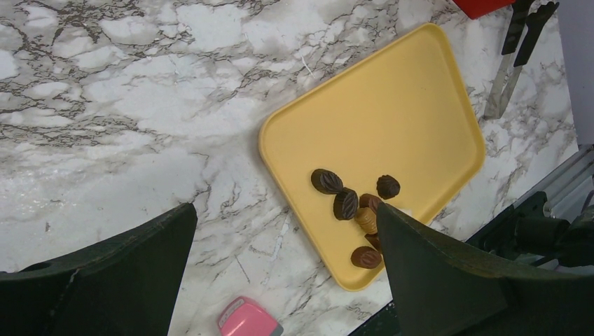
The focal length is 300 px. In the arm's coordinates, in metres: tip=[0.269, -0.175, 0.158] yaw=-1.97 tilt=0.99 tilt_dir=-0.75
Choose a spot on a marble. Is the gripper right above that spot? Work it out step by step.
Marble: pixel (145, 83)
Where the gripper would land: (217, 196)
Offset right in the picture ≈ -0.061 m
Offset up in the picture ≈ 0.095 m
Picture right, in the arm's axes = (cos(yaw), sin(yaw)) = (cos(-1.97), sin(-1.97)) = (-0.389, -0.921)
Picture up, in the arm's axes = (-sin(yaw), cos(yaw)) = (0.921, -0.389)
Move = offset right · picture right + offset up · picture up = -0.061 · (-0.389, -0.921) + 0.095 · (0.921, -0.389) = (0.111, 0.019) m
Goal = tip + move = (0.269, -0.175) + (0.111, 0.019) = (0.380, -0.156) m
Distance to move = √(0.111² + 0.019²) = 0.113 m
Lined up (within 0.02 m)? 0.113 ≥ 0.02, so no
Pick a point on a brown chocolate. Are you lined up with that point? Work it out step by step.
Brown chocolate: pixel (389, 185)
Where the gripper would land: (217, 196)
Offset right in the picture ≈ 0.196 m
Offset up in the picture ≈ 0.009 m
Picture right, in the arm's axes = (cos(yaw), sin(yaw)) = (cos(-1.97), sin(-1.97)) = (-0.389, -0.921)
Picture up, in the arm's axes = (-sin(yaw), cos(yaw)) = (0.921, -0.389)
Move = offset right · picture right + offset up · picture up = 0.196 · (-0.389, -0.921) + 0.009 · (0.921, -0.389) = (-0.068, -0.184) m
Goal = tip + move = (0.269, -0.175) + (-0.068, -0.184) = (0.201, -0.359) m
Distance to move = √((-0.068)² + (-0.184)²) = 0.196 m
Lined up (within 0.02 m)? 0.196 ≥ 0.02, so no
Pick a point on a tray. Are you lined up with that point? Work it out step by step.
Tray: pixel (384, 122)
Where the gripper would land: (217, 196)
Offset right in the picture ≈ 0.198 m
Offset up in the picture ≈ 0.086 m
Picture right, in the arm's axes = (cos(yaw), sin(yaw)) = (cos(-1.97), sin(-1.97)) = (-0.389, -0.921)
Picture up, in the arm's axes = (-sin(yaw), cos(yaw)) = (0.921, -0.389)
Move = offset right · picture right + offset up · picture up = 0.198 · (-0.389, -0.921) + 0.086 · (0.921, -0.389) = (0.002, -0.216) m
Goal = tip + move = (0.269, -0.175) + (0.002, -0.216) = (0.271, -0.391) m
Distance to move = √(0.002² + (-0.216)²) = 0.216 m
Lined up (within 0.02 m)? 0.216 ≥ 0.02, so no
